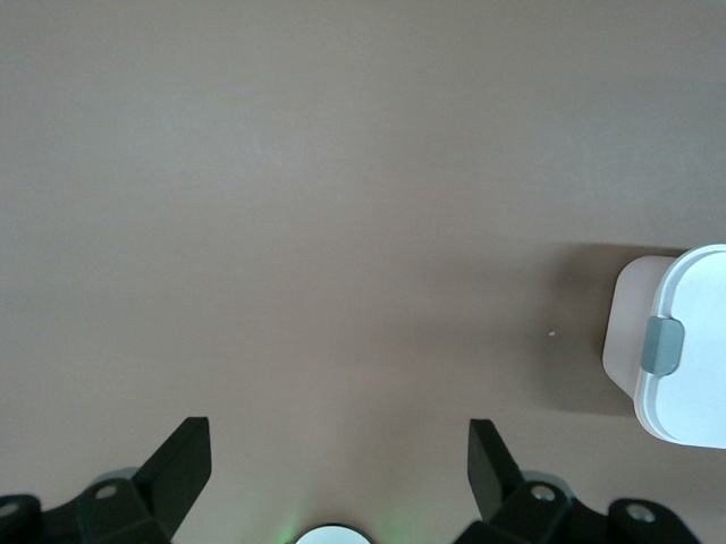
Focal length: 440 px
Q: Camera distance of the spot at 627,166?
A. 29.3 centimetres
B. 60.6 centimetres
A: B.
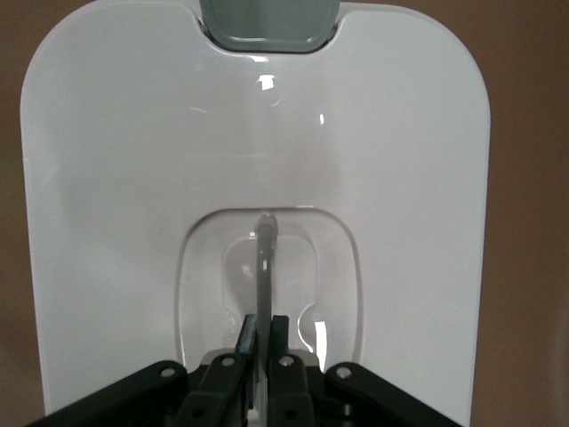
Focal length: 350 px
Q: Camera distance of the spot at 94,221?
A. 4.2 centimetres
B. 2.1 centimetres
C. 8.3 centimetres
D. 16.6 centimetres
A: D.
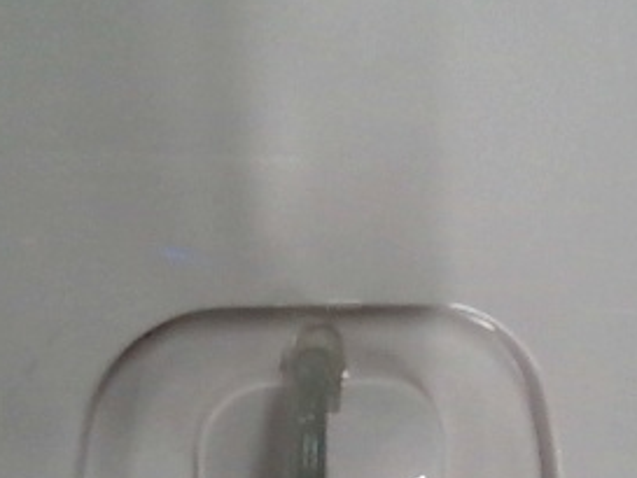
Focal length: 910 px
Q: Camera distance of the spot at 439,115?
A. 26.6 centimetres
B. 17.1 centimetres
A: B.
